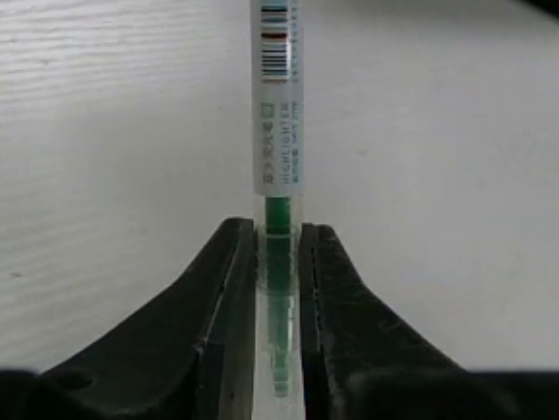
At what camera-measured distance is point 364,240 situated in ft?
1.019

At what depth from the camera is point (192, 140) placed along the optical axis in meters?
0.270

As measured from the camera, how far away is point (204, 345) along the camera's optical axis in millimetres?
87

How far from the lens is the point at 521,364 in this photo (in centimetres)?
35.8

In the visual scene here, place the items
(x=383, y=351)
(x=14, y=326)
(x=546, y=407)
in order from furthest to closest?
(x=14, y=326), (x=383, y=351), (x=546, y=407)

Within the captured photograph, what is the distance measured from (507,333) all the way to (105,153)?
0.208 m

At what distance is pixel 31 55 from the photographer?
0.240 m

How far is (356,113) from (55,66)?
0.127 meters

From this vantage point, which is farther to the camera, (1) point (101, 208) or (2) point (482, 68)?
(2) point (482, 68)

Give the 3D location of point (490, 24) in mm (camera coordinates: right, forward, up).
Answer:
(107, 372, 94)

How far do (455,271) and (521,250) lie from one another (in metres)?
0.049

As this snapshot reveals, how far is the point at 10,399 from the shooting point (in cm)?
3.5

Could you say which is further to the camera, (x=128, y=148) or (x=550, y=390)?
(x=128, y=148)

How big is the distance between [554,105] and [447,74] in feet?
0.266

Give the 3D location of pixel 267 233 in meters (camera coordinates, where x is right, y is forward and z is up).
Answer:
(-0.002, 0.144, -0.004)

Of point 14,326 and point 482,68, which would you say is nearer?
point 14,326

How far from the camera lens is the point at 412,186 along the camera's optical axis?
1.079 feet

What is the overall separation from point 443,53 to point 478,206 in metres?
0.074

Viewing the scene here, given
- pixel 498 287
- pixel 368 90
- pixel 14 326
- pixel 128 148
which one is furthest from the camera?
pixel 498 287

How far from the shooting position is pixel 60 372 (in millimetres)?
80

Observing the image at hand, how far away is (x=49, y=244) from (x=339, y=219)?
0.116m

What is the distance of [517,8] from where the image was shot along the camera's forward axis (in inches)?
15.20

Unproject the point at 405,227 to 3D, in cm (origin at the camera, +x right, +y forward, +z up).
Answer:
(5.4, 32.4, -0.7)
